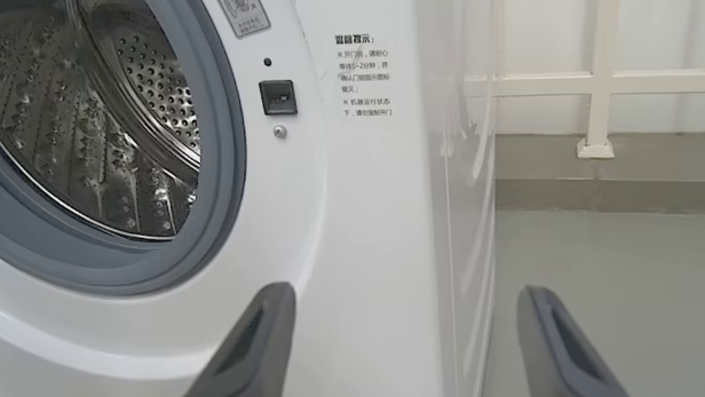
1. Tell me the distance from the camera to the spot at (275, 171). Give it in centimeters. Answer in JSON.
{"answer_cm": 38.1}
2. How long would a straight line from the spot at (275, 171) to the spot at (143, 215) be (centimeters)? Answer in JSON.
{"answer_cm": 26.4}
3. What's the distance from my viewpoint to the spot at (278, 240) (centimeters)? Answer in JSON.
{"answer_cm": 40.8}
4. What depth would a depth sensor at the camera report for the spot at (539, 36) (centimeters)? Answer in JSON.
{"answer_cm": 101.0}
5. At what distance from the camera does the spot at (164, 70) appear (centimeters)? Answer in JSON.
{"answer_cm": 72.3}
